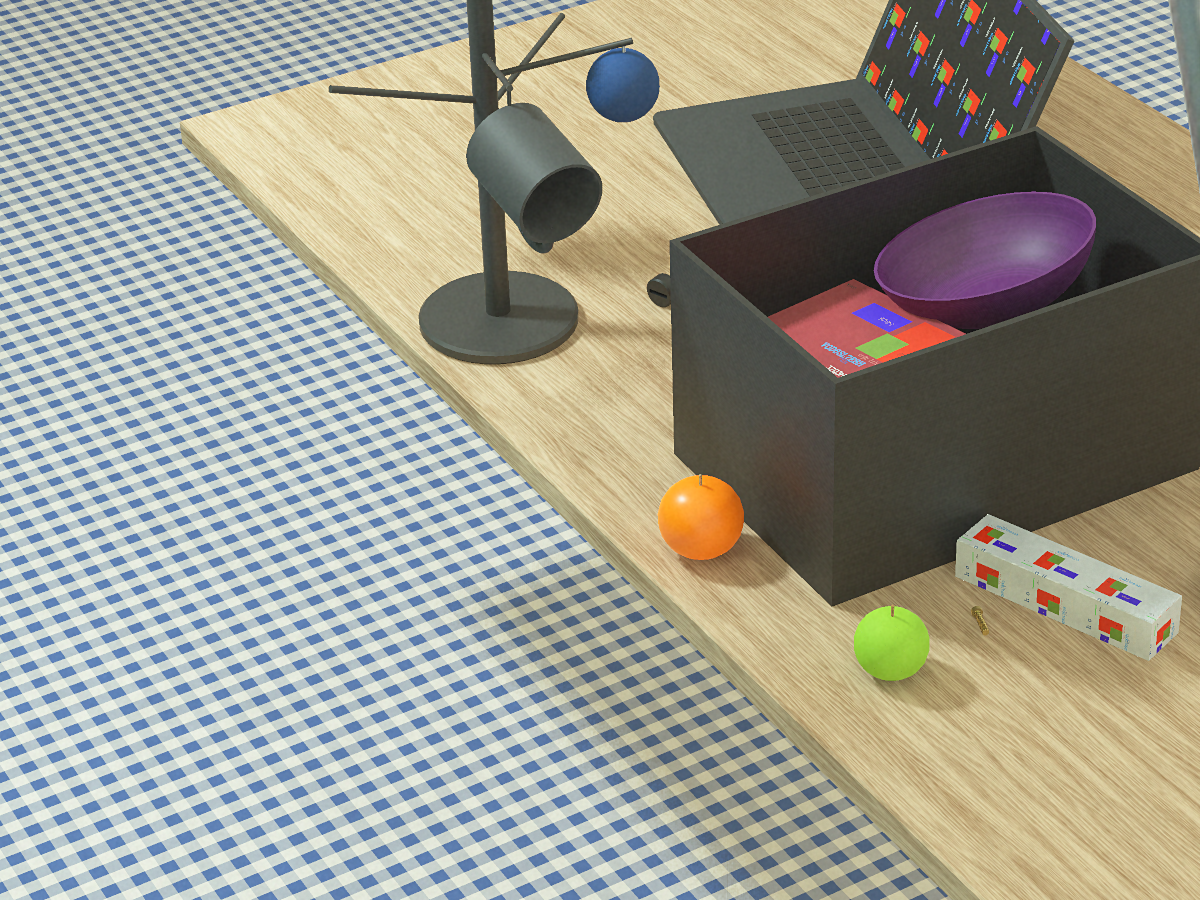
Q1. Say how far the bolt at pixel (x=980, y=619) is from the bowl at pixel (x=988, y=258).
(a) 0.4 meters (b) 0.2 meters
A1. (a)

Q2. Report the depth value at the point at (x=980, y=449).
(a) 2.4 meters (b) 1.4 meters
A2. (a)

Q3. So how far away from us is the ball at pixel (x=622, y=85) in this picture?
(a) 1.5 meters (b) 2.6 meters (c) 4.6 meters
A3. (b)

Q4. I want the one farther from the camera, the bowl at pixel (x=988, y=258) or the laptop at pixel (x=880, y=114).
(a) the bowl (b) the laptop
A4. (b)

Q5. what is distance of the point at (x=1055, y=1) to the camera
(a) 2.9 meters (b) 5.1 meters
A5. (b)

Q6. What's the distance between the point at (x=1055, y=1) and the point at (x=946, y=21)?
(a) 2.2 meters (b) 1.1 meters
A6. (a)

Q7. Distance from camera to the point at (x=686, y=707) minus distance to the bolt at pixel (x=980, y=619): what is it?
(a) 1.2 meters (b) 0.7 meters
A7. (a)

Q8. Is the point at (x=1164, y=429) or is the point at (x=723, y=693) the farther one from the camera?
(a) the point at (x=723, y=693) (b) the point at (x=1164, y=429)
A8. (a)

